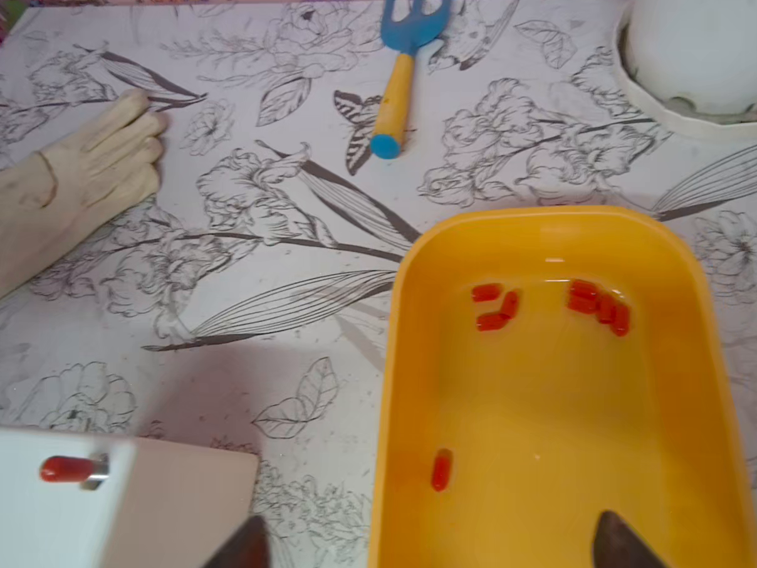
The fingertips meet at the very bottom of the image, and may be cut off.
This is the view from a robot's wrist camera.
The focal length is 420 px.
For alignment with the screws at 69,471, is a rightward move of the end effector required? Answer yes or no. no
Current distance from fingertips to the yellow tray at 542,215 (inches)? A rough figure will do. about 7 inches
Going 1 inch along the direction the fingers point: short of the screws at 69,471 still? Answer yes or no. yes
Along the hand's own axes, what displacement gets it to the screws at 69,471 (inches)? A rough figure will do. 6 inches to the left, 2 inches down, 2 inches forward
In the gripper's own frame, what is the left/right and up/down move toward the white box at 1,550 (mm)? 181 millimetres to the left, 80 millimetres down
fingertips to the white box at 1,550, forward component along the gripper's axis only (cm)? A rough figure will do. about 5 centimetres
